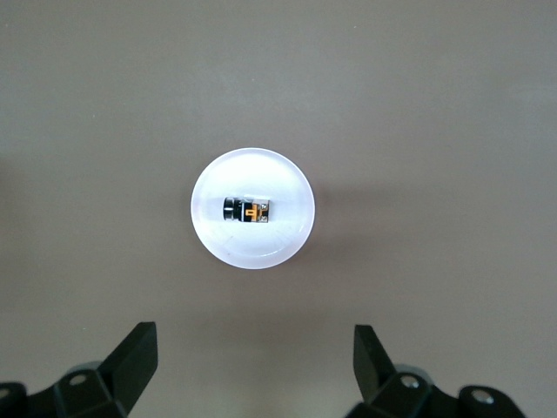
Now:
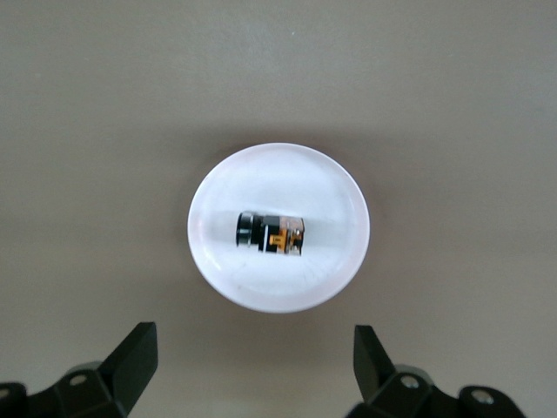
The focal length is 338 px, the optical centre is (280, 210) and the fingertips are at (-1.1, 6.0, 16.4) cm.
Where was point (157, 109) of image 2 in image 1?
[168, 132]
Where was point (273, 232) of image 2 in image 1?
[247, 207]
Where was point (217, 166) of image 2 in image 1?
[208, 166]
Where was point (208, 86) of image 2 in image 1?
[201, 115]
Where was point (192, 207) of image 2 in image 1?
[193, 196]
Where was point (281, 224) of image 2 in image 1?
[253, 202]
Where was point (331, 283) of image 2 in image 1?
[292, 246]
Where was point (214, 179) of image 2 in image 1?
[207, 176]
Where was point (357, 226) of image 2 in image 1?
[307, 203]
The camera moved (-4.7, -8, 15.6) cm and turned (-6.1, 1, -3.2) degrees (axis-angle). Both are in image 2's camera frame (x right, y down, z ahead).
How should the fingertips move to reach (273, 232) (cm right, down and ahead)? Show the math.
Same point in image 1: (247, 207)
Lens distortion: small
With the camera's turn undone = (247, 207) rotated by (6.1, -1, 3.2) degrees = (242, 169)
Parallax in y = 169 − 232 = -63 px
Pixels from centre = 169 − 210 = -41 px
Depth = (focal length × move down − pixels from centre × move ahead) / parallax = (338 × (-8) − (-41) × 15.6) / (-63) = (-2704 − (-639.6)) / (-63) = -2064.4 / (-63) = 32.8 cm
Right of the camera = (x − centre x) × depth / focal length = (273 − 280) × 32.8 / 338 = -0.7 cm
Down from the camera = (y − centre y) × depth / focal length = (232 − 210) × 32.8 / 338 = 2.1 cm
Offset = (right, down, depth) − fingertips = (-0.7, 2.1, 32.8) − (-1.1, 6.0, 16.4) = (0.4, -3.9, 16.4) cm
Between the fingers? no
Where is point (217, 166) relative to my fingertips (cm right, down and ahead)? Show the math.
Same point in image 1: (208, 166)
Lens distortion: small
With the camera's turn undone = (208, 166) rotated by (6.1, -1, 3.2) degrees = (204, 124)
Parallax in y = 124 − 166 = -42 px
Pixels from centre = 124 − 210 = -86 px
Depth = (focal length × move down − pixels from centre × move ahead) / parallax = (338 × (-8) − (-86) × 15.6) / (-42) = (-2704 − (-1341.6)) / (-42) = -1362.4 / (-42) = 32.4 cm
Right of the camera = (x − centre x) × depth / focal length = (217 − 280) × 32.4 / 338 = -6.0 cm
Down from the camera = (y − centre y) × depth / focal length = (166 − 210) × 32.4 / 338 = -4.2 cm
Offset = (right, down, depth) − fingertips = (-6.0, -4.2, 32.4) − (-1.1, 6.0, 16.4) = (-4.9, -10.2, 16.0) cm
Between the fingers? no
